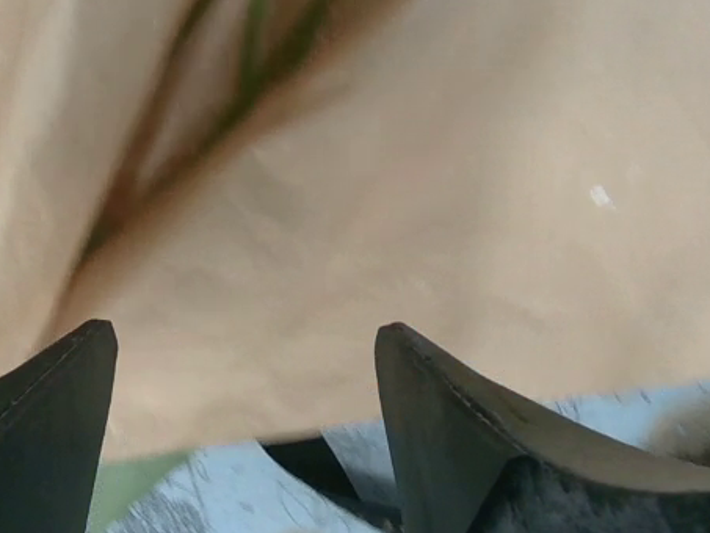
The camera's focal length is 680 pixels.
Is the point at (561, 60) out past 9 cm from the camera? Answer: Yes
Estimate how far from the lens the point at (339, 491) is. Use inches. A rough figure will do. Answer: 12 in
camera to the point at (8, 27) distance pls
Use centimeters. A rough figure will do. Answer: 15 cm
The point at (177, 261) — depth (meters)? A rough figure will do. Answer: 0.20 m
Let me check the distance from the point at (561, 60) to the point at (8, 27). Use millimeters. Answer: 145 mm
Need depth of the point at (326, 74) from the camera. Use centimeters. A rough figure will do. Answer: 19 cm
